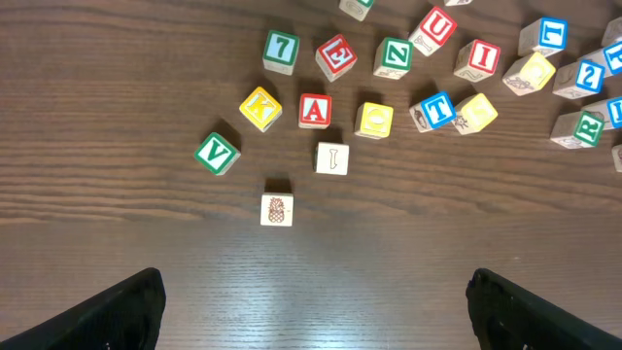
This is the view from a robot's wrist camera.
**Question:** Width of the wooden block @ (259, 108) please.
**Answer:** 1.3 inches

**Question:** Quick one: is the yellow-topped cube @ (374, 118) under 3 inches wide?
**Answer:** Yes

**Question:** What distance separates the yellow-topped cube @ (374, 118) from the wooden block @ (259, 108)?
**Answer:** 4.4 inches

